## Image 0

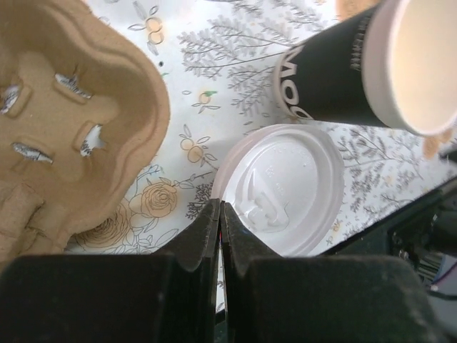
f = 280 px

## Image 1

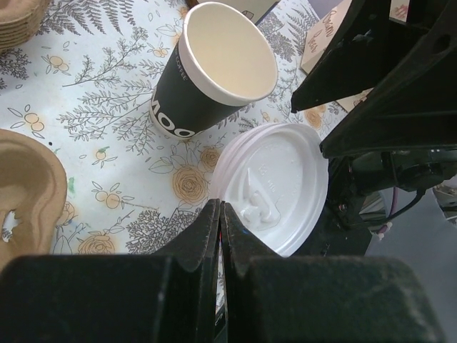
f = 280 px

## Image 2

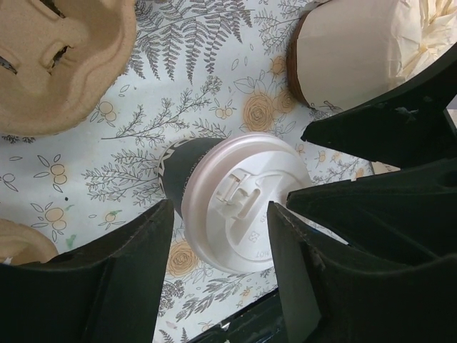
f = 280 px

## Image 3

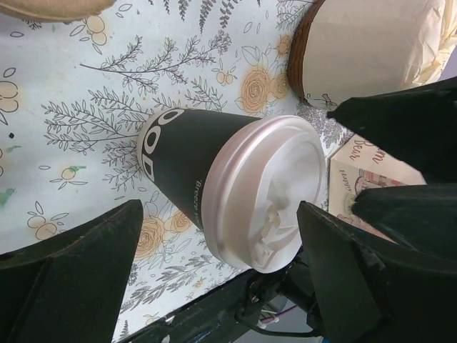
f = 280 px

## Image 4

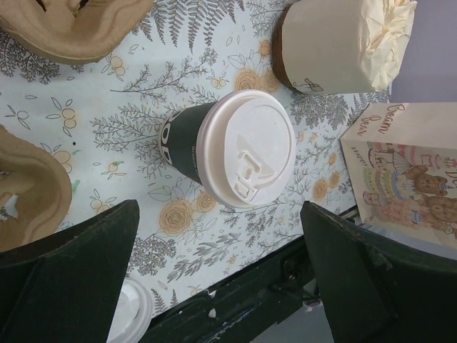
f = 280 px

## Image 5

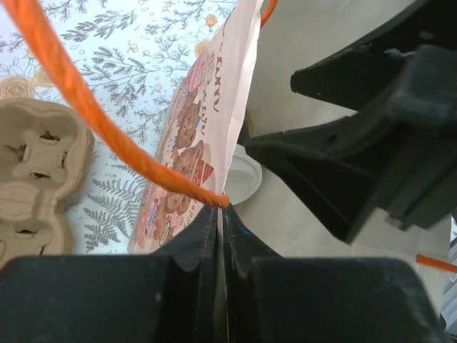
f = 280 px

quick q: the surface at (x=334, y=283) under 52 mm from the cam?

Yes.

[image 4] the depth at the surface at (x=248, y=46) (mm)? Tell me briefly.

324 mm.

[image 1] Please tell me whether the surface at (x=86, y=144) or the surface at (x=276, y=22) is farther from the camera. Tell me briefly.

The farther one is the surface at (x=276, y=22).

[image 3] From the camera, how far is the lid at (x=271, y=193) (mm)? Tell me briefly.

Approximately 136 mm.

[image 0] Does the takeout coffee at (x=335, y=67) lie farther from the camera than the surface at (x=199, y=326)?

Yes.

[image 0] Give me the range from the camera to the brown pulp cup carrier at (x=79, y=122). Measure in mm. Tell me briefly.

169 mm.

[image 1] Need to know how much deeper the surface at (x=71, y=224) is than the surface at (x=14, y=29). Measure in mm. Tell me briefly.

It's 36 mm deeper.

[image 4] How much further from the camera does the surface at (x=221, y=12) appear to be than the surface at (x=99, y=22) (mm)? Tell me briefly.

That's about 119 mm.

